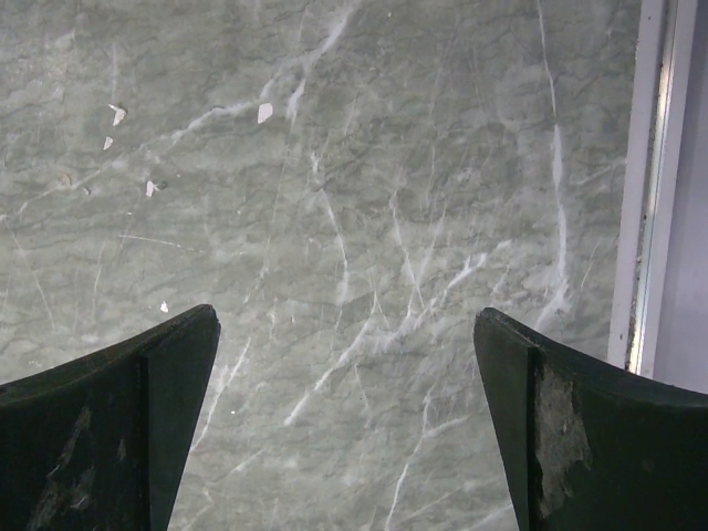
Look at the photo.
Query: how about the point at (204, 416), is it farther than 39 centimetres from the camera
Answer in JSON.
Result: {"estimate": false}
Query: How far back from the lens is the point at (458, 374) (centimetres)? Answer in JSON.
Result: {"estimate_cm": 25.5}
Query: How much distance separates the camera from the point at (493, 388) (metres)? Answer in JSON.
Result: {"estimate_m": 0.132}
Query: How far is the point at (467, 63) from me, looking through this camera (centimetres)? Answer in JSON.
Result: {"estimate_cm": 22.5}
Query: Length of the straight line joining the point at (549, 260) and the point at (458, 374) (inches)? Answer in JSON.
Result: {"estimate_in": 3.3}
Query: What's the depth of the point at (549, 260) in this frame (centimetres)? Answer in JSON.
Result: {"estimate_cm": 24.3}
